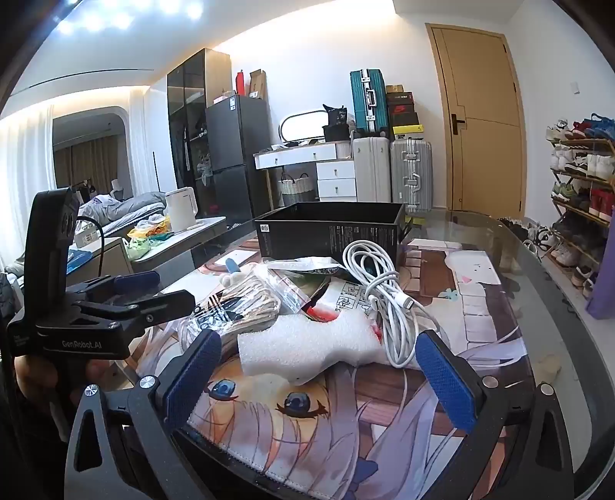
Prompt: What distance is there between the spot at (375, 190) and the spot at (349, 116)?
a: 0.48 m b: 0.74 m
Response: b

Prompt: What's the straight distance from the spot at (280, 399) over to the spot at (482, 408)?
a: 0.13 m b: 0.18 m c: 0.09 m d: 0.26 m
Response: a

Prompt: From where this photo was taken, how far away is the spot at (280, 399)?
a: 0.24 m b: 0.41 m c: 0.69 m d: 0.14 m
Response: d

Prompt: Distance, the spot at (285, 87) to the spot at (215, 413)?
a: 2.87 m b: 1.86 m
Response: a

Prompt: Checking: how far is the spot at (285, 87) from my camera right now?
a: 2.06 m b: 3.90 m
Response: a

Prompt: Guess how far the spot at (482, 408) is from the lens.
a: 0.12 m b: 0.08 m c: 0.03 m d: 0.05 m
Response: d

